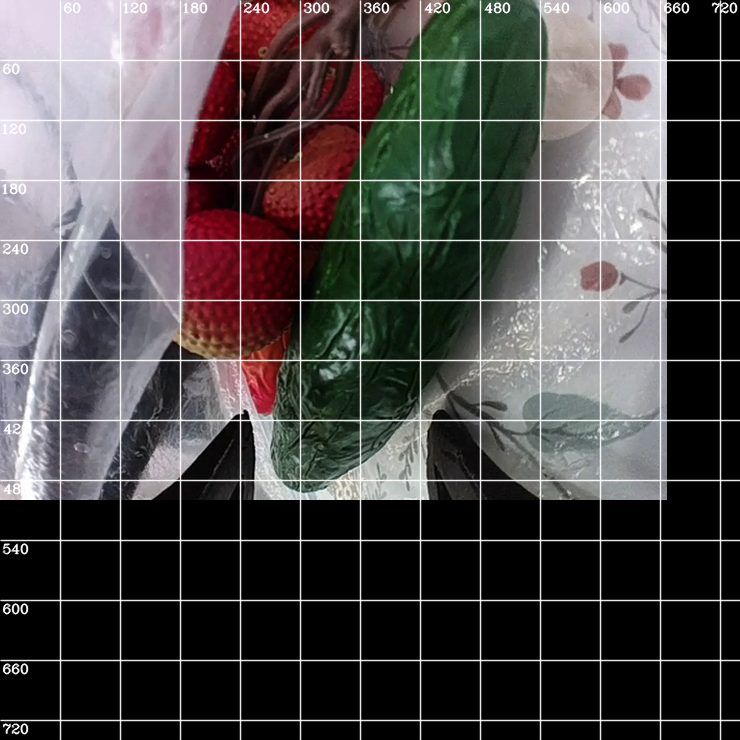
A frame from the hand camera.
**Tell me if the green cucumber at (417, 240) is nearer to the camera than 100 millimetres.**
yes

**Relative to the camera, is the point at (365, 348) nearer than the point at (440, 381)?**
yes

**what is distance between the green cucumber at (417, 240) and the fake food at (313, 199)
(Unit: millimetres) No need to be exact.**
about 35 millimetres

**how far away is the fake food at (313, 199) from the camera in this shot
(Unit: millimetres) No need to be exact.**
about 86 millimetres

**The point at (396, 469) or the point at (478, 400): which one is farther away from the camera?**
the point at (396, 469)

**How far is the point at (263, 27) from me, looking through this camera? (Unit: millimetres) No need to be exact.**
about 87 millimetres

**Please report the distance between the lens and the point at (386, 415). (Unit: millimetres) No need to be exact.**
about 78 millimetres

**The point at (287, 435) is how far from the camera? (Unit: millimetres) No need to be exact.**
about 97 millimetres

